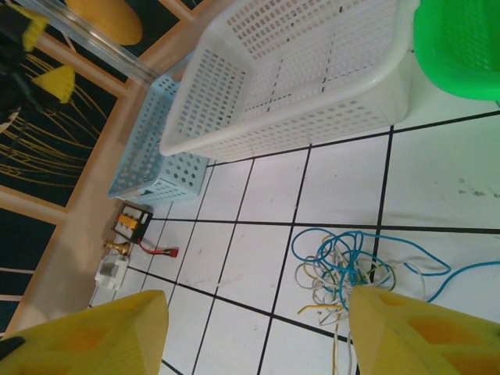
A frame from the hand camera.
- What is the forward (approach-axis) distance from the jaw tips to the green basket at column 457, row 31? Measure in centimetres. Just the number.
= 18.6
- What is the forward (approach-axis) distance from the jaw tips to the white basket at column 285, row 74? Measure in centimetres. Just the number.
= 44.0
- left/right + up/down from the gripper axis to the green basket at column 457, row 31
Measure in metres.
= 0.150 right, 0.077 up
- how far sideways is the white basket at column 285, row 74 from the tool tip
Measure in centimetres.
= 5.2 right
